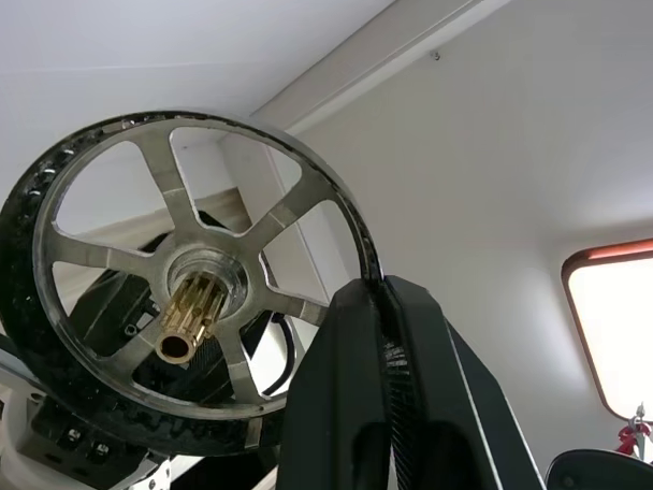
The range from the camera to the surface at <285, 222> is 0.10 metres.
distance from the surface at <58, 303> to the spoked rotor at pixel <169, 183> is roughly 0.05 metres
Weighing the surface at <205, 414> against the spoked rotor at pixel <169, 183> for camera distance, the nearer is the spoked rotor at pixel <169, 183>.
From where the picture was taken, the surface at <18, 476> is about 0.17 metres away.
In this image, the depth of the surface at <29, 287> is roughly 0.10 metres.
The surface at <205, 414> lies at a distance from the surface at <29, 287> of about 0.06 metres.
